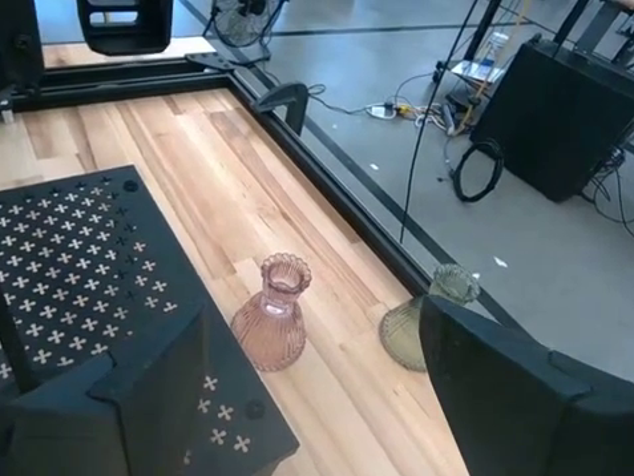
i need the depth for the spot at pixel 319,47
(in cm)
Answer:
approximately 303.2 cm
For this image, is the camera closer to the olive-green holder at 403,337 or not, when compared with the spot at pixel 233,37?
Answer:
yes
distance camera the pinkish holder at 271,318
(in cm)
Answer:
approximately 34.8 cm
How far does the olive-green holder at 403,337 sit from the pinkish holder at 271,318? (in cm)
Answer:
approximately 12.8 cm
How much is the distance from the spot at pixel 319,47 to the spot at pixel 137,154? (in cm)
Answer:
approximately 281.6 cm
